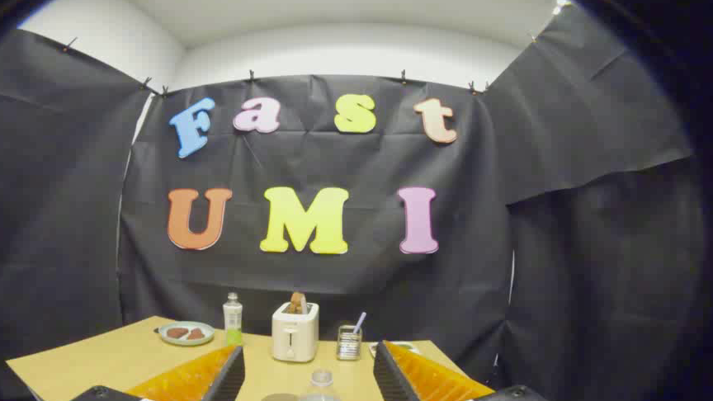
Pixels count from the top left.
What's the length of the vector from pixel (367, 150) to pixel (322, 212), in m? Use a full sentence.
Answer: Pixel (367, 150) and pixel (322, 212) sit about 0.375 m from each other.
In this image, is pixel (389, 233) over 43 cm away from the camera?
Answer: yep
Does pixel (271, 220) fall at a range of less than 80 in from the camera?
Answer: yep
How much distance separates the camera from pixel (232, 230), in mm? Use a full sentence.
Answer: The camera is separated from pixel (232, 230) by 995 mm.
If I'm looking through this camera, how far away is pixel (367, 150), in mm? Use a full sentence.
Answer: The distance from the camera to pixel (367, 150) is 1158 mm.
